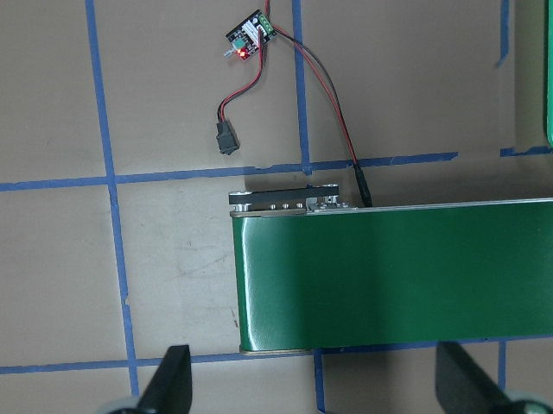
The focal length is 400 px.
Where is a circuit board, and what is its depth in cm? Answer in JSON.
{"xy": [243, 36], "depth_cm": 46.6}
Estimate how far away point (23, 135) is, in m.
0.483
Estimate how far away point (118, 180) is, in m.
0.490
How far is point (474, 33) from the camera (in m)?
0.471
